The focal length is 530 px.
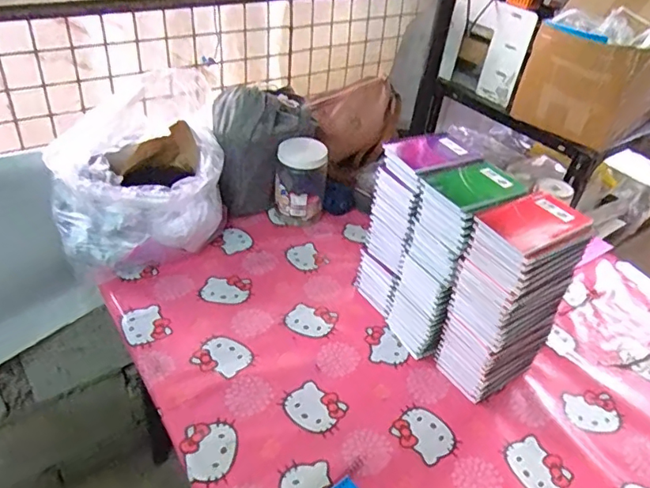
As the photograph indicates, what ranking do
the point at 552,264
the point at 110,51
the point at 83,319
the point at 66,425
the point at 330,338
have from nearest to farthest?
the point at 552,264 < the point at 330,338 < the point at 110,51 < the point at 83,319 < the point at 66,425

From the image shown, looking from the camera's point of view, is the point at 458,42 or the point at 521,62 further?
the point at 458,42

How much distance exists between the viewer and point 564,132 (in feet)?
3.680

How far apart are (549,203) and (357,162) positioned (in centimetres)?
60.5

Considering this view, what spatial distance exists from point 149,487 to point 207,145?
0.856 m

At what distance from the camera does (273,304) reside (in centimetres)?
89.0

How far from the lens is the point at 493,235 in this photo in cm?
65.6

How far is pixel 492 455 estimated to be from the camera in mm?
706

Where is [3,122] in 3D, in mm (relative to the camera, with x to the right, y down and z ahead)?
(-536, -203, 883)

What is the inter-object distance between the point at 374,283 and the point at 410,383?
18.7 centimetres

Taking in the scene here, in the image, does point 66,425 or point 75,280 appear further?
point 66,425

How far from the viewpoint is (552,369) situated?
82.9 cm

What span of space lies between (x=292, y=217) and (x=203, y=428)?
48.2 cm

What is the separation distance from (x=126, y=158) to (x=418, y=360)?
0.628 metres

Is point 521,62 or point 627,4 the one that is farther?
point 521,62

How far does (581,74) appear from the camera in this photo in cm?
106.2

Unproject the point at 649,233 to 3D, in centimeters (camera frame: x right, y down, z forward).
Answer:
(95.4, -3.0, 152.8)

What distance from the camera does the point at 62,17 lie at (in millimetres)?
871

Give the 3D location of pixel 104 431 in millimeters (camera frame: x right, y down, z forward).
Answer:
(-533, 453, 1293)

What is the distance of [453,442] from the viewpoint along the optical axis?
718 millimetres

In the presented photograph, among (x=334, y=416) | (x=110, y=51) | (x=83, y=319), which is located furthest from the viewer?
(x=83, y=319)

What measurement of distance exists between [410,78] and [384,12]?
0.178 metres

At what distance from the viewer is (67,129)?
893mm
